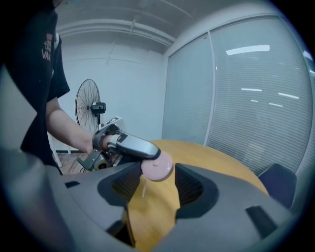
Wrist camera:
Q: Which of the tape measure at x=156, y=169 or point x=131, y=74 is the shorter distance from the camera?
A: the tape measure at x=156, y=169
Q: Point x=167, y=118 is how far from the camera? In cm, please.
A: 158.9 centimetres
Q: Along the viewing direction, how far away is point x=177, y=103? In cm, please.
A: 129.2 centimetres
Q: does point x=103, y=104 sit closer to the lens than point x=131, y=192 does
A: no
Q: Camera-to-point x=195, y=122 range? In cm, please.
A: 99.2 centimetres
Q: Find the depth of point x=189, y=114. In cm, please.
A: 108.5 centimetres
